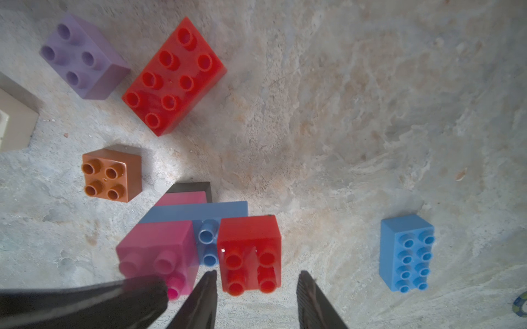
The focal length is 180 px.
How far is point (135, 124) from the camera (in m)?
0.145
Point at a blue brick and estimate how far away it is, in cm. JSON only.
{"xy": [407, 233], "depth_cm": 15.6}
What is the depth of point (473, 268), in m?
0.191
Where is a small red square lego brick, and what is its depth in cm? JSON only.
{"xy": [249, 238], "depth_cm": 8.4}
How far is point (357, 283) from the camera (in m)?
0.197
